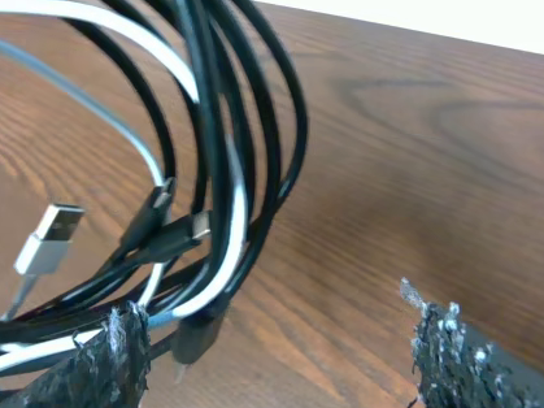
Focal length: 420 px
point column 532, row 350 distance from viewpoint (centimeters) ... 25.7
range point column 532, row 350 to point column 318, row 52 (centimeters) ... 34.1
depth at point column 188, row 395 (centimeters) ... 28.9
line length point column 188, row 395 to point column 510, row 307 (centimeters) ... 22.2
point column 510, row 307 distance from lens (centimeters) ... 27.3
